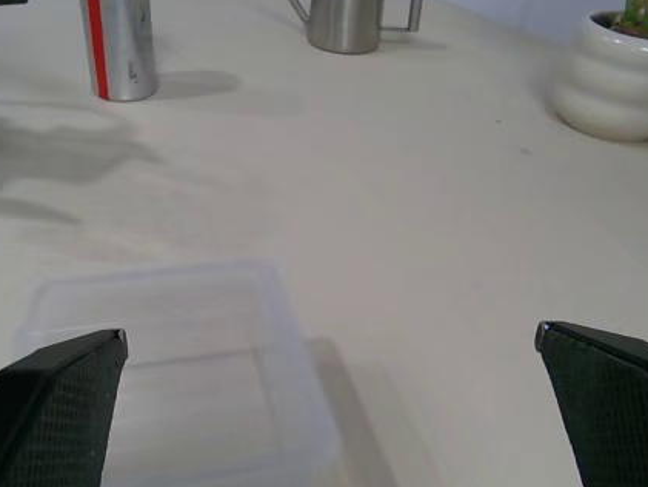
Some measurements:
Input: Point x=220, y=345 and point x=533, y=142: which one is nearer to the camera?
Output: point x=220, y=345
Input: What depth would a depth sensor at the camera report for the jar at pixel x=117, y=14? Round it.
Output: ~45 centimetres
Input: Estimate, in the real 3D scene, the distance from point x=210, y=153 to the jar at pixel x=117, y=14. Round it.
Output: ~13 centimetres
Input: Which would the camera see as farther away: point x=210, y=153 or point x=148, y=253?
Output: point x=210, y=153
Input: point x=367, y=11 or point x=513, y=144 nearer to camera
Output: point x=513, y=144
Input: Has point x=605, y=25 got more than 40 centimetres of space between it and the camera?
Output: yes
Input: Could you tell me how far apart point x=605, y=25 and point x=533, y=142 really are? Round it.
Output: ~12 centimetres
